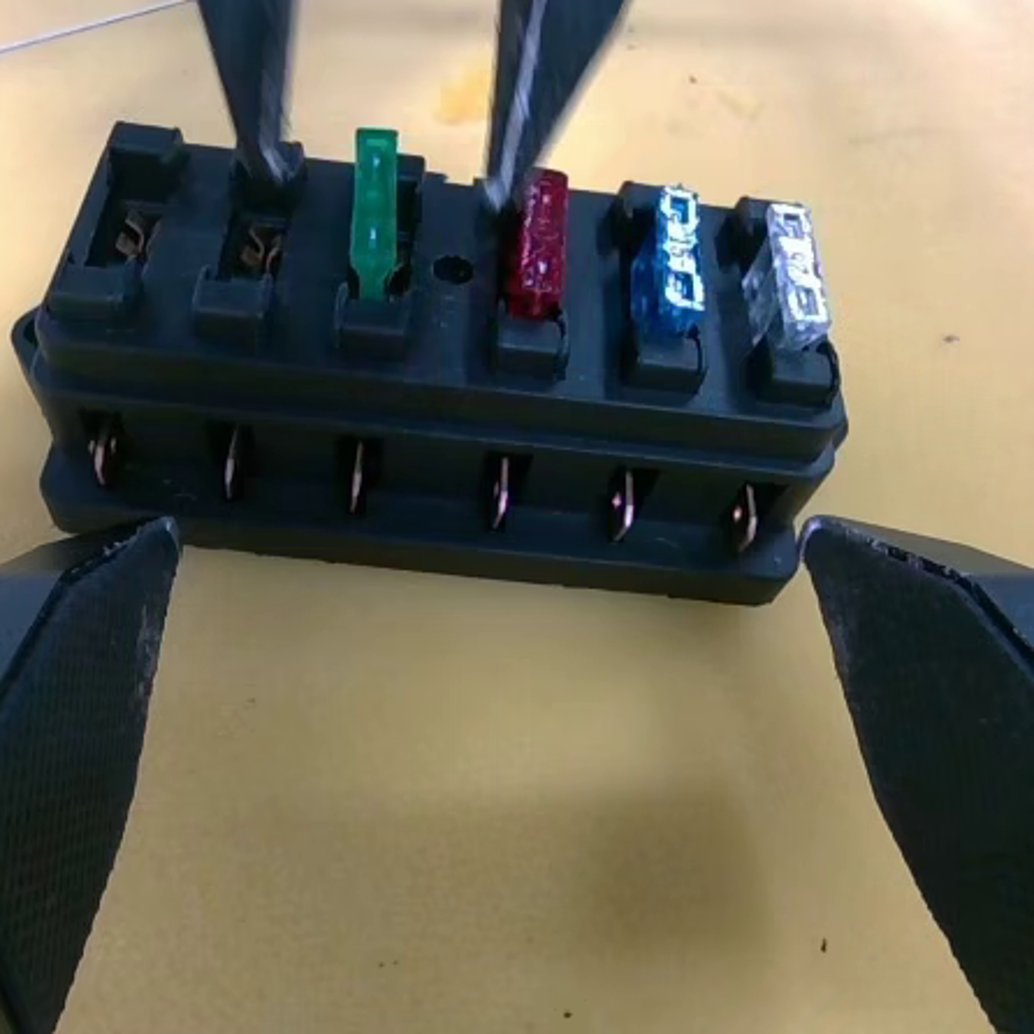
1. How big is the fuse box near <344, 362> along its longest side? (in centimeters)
9.2cm.
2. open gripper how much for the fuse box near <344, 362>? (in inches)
2.0in.
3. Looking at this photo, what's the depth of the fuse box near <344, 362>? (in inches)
4.1in.
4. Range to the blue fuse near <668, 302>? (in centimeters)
10.4cm.
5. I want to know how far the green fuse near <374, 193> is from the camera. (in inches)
4.2in.
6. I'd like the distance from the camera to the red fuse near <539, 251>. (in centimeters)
10.7cm.
